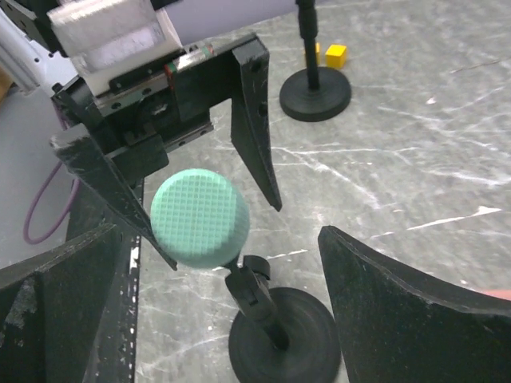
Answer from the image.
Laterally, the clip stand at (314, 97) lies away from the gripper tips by 131 millimeters to the right.
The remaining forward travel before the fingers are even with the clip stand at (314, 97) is 361 millimeters.
